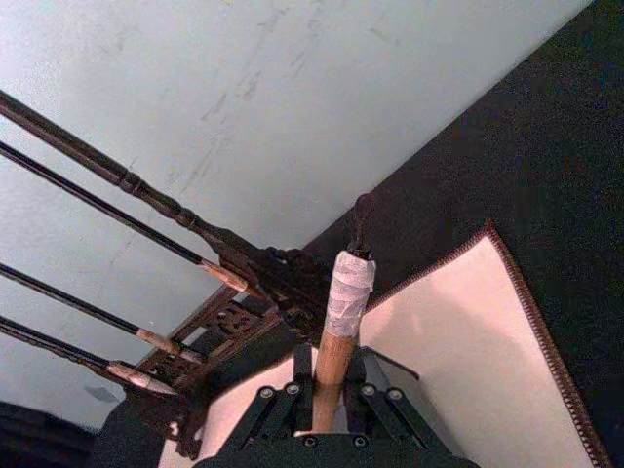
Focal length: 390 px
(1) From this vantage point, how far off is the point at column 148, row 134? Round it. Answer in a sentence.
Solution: The distance from the camera to the point at column 148, row 134 is 40 centimeters.
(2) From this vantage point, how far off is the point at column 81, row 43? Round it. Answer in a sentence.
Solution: The distance from the camera to the point at column 81, row 43 is 34 centimeters.
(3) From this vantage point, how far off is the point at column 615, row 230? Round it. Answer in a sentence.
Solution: The distance from the camera to the point at column 615, row 230 is 20 centimeters.
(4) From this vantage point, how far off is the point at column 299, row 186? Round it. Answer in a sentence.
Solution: The distance from the camera to the point at column 299, row 186 is 43 centimeters.
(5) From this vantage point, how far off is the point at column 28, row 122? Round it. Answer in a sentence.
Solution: The distance from the camera to the point at column 28, row 122 is 22 centimeters.
